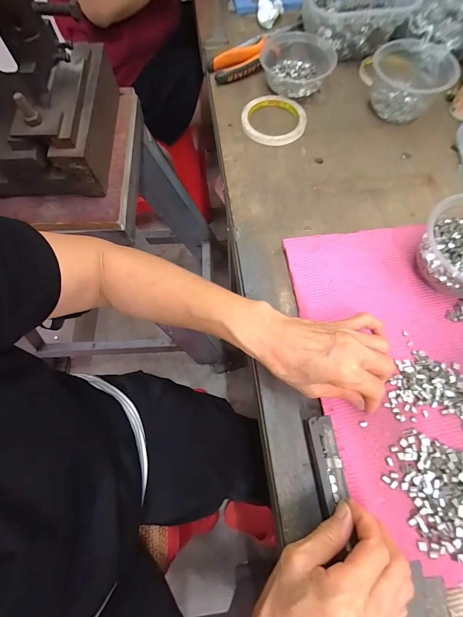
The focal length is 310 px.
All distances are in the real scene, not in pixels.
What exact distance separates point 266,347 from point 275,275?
0.434 feet

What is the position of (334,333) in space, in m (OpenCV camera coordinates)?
(0.092, 0.022, 0.272)

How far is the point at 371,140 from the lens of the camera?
0.465 meters

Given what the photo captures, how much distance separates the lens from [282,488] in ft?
0.968

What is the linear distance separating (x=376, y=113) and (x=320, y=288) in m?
0.330

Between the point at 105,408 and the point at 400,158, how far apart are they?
0.542 m

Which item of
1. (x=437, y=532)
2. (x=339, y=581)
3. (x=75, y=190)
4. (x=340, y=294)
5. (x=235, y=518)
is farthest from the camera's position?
(x=235, y=518)

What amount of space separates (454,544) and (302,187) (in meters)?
0.421

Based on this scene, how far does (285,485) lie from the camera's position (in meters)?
0.296

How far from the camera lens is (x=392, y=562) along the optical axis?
0.214 metres

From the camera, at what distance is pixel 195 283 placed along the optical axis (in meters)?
0.315

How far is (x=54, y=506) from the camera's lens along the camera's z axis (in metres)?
0.249

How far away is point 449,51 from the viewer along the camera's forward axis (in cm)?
49.2

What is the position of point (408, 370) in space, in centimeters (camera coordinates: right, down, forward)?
(18.6, 6.5, 32.0)

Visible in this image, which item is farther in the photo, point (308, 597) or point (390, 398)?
point (390, 398)

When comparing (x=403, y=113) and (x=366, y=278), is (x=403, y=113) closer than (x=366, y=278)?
No

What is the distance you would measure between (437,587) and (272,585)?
6.01 inches

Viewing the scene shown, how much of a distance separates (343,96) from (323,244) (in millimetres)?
306

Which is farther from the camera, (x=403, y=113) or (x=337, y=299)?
(x=403, y=113)

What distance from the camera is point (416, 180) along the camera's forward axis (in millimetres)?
430

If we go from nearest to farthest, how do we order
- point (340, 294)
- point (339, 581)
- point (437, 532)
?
point (339, 581) < point (437, 532) < point (340, 294)

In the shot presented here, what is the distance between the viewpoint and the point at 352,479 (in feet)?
0.947

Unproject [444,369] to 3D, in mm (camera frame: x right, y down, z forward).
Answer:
(222, 64, 318)
